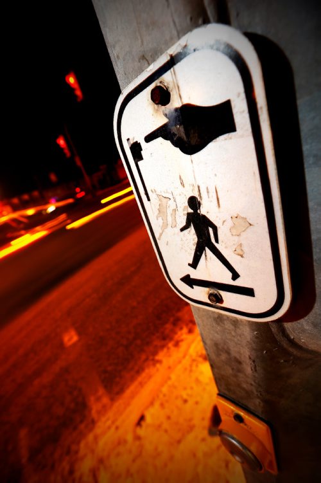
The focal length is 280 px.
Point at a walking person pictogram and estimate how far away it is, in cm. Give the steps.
Position in the image: (204, 236)
Endpoints: (187, 199), (232, 280)
Apparent size = sqrt((232 - 187)^2 + (280 - 199)^2) = 93 px
Actual size: about 6.6 cm
Distance = focal length * actual size / apparent size = 280 * 6.6 / 93 = 19.9 cm
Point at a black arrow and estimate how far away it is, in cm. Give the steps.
Position in the image: (217, 285)
Endpoints: (180, 278), (253, 292)
Apparent size = sqrt((253 - 180)^2 + (292 - 278)^2) = 74 px
Actual size: about 5.4 cm
Distance = focal length * actual size / apparent size = 280 * 5.4 / 74 = 20.4 cm
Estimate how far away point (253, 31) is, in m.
0.18
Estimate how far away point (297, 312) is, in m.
0.20
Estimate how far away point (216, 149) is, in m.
0.19
